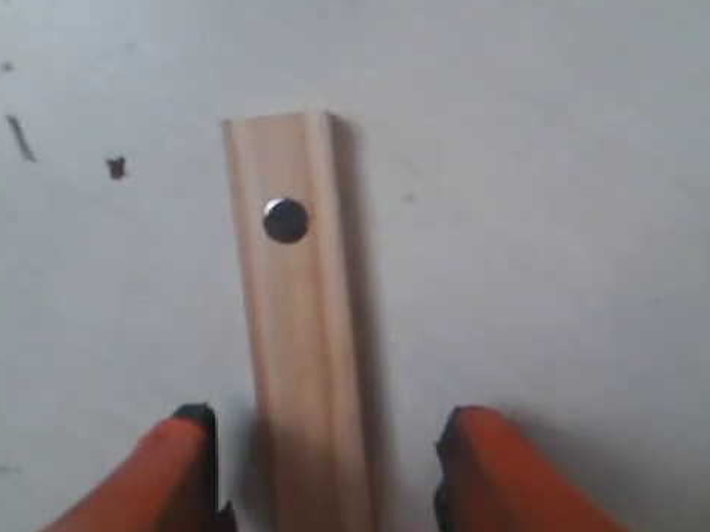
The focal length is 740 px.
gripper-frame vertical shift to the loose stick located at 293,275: 0.030 meters up
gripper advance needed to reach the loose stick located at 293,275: 0.006 meters
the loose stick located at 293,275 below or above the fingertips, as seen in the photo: above
